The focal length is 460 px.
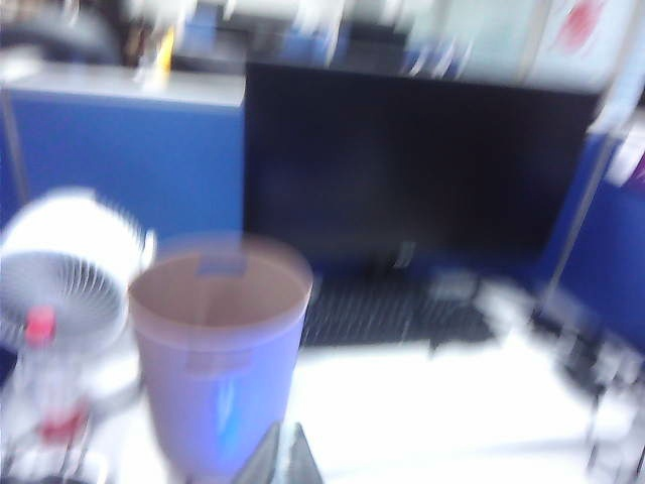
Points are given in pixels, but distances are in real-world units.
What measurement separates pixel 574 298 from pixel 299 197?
0.78m

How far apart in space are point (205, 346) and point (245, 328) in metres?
0.21

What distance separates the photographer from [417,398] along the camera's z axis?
0.74 m

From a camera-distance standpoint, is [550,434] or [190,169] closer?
[550,434]

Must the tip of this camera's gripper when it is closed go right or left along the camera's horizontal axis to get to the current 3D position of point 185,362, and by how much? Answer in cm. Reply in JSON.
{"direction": "left", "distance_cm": 13.1}

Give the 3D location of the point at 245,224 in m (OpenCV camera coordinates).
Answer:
(-0.143, -0.032, 0.763)

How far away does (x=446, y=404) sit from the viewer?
2.405 feet

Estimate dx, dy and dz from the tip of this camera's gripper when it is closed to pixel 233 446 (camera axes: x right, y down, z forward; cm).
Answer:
(-10.2, 19.2, 42.6)

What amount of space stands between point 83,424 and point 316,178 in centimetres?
49.4

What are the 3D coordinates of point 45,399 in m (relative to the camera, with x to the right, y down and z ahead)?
(-0.360, 0.198, 0.579)

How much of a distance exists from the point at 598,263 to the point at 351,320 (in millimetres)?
621

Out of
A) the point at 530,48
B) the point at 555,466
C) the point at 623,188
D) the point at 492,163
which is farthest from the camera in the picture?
the point at 530,48

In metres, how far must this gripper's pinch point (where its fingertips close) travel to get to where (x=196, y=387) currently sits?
0.40

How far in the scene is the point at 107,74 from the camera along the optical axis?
1.07 m

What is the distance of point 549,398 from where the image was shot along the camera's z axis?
0.77 meters

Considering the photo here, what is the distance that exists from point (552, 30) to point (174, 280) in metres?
2.72

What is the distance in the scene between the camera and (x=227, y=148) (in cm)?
84.1

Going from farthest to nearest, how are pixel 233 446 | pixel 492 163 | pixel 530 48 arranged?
1. pixel 530 48
2. pixel 492 163
3. pixel 233 446

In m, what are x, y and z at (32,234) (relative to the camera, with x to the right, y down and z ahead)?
(-0.392, -0.012, 0.605)

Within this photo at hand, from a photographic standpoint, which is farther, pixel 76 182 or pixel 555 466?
pixel 76 182

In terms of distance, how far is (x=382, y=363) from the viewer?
80.0 cm

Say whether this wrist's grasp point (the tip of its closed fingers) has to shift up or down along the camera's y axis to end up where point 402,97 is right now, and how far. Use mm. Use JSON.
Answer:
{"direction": "up", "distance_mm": 266}

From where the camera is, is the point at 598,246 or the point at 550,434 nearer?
the point at 550,434

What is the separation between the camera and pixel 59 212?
2.181 ft

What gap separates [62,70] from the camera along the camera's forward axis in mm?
1009

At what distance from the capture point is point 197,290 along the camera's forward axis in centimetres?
62.0

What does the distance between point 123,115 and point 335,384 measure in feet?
1.88
